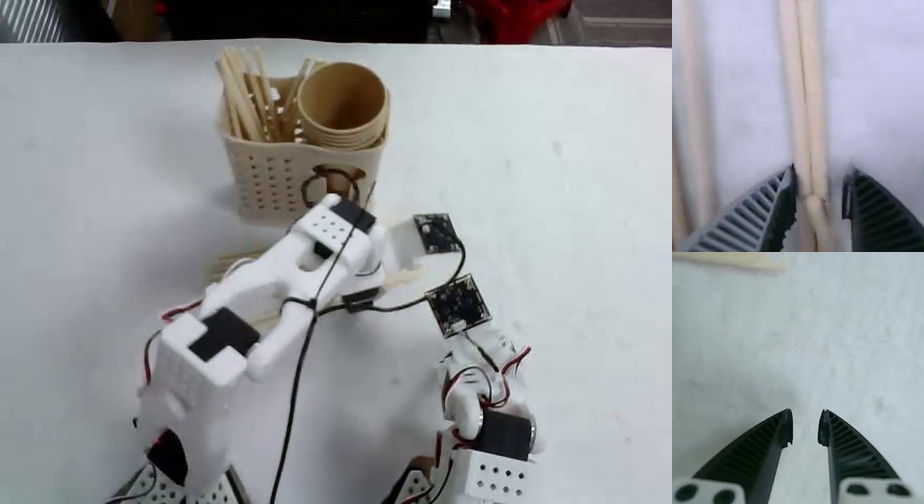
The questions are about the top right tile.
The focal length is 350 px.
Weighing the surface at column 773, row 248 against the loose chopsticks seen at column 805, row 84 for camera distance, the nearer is the surface at column 773, row 248.
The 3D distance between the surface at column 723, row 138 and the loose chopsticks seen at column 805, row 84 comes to 0.041 m.
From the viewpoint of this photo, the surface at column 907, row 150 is 0.133 m away.
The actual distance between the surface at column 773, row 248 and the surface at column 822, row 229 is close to 0.035 m.
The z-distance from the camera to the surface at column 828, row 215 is 0.135 m.
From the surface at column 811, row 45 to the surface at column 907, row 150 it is 0.054 m.
